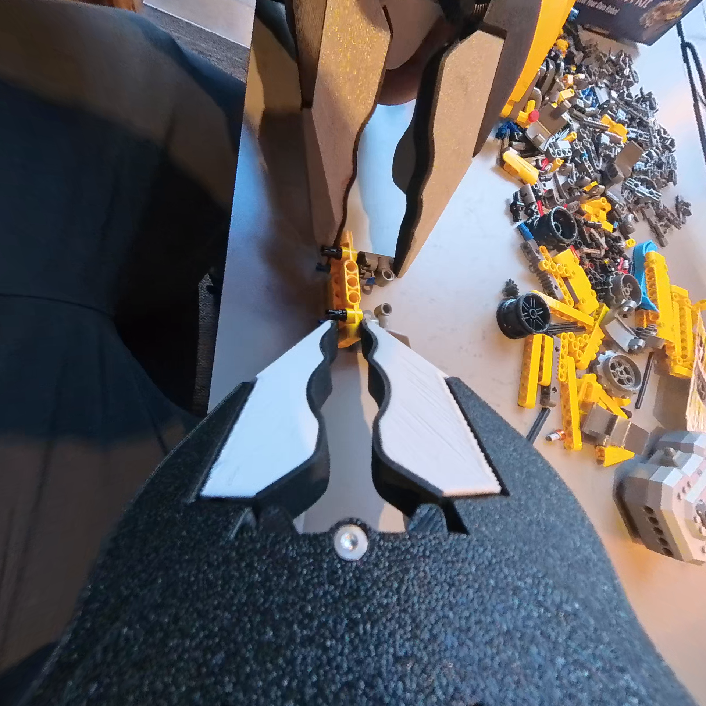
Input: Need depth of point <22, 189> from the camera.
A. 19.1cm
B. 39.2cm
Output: A
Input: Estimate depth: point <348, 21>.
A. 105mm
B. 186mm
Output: A
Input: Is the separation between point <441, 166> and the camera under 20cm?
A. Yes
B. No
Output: A
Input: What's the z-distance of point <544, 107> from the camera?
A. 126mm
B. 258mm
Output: B
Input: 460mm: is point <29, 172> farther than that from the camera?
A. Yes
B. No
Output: B
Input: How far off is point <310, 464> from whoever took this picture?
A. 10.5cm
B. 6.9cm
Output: B
